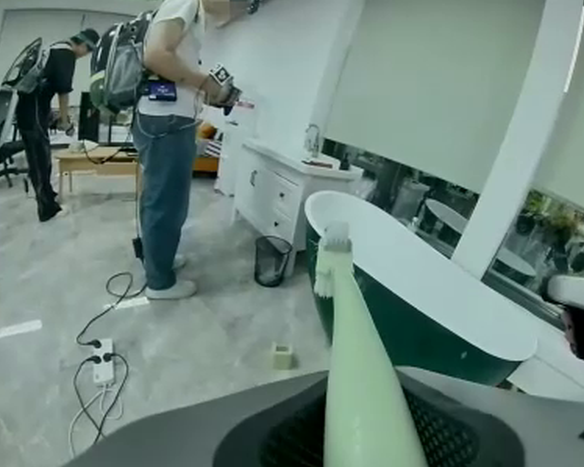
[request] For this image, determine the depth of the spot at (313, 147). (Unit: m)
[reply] I'd estimate 1.900 m.
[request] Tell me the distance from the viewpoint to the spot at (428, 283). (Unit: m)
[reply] Looks like 1.184 m.
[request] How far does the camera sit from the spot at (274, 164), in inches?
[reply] Close to 66.4 in.
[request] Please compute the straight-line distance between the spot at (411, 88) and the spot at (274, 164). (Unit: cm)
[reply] ~113.1 cm
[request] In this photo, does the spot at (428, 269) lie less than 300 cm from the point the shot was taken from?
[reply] Yes
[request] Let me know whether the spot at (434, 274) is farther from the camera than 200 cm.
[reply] No
